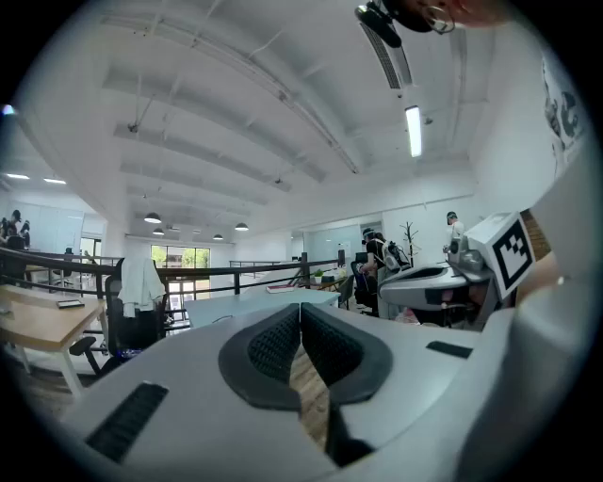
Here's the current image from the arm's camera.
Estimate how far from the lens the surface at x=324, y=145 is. 3.03 meters.
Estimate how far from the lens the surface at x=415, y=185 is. 2.83 meters.
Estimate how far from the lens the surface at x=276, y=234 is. 5.76 meters.
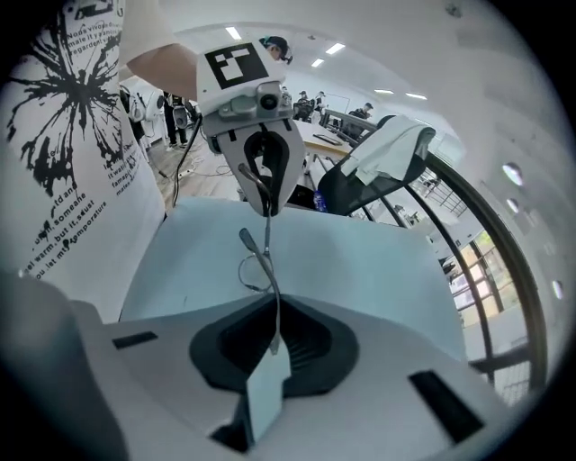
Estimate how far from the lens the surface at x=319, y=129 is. 1.23 meters.
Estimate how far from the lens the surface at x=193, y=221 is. 0.24 meters.
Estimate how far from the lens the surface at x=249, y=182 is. 0.14 meters.
